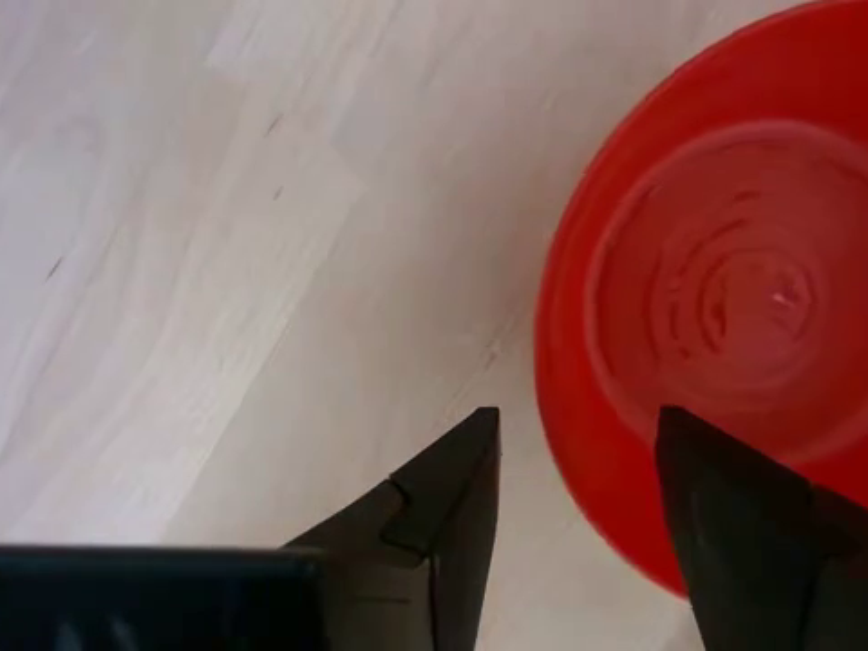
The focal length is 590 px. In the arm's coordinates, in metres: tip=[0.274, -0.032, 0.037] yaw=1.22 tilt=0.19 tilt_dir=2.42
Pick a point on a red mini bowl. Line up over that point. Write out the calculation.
Red mini bowl: pixel (812, 281)
Going straight down, the gripper lands at: (548, 408)
Offset right in the image ≈ 0.071 m
Offset up in the image ≈ 0.025 m
Image right, in the arm's axes = (cos(yaw), sin(yaw)) = (cos(1.22), sin(1.22)) = (0.344, 0.939)
Image up, in the arm's axes = (-sin(yaw), cos(yaw)) = (-0.939, 0.344)
Move = offset right × image right + offset up × image up = 0.071 × (0.344, 0.939) + 0.025 × (-0.939, 0.344) = (0.001, 0.075) m
Goal = tip + move = (0.274, -0.032) + (0.001, 0.075) = (0.275, 0.043) m
Distance to move = √(0.001² + 0.075²) = 0.075 m
Already lined up (within 0.02 m)? 0.075 ≥ 0.02, so no
